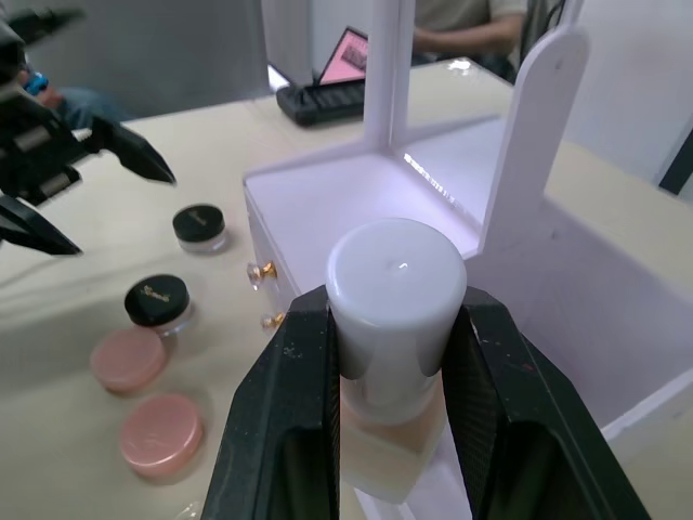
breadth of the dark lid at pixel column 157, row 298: 5.1 cm
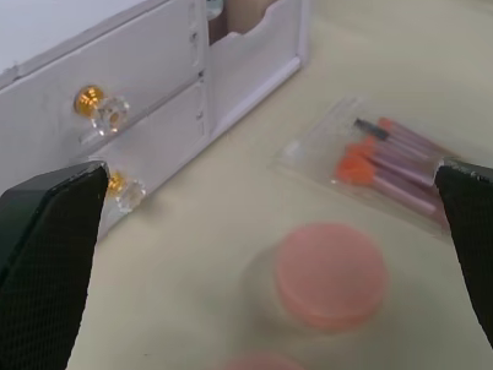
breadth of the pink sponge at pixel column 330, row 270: 5.4 cm
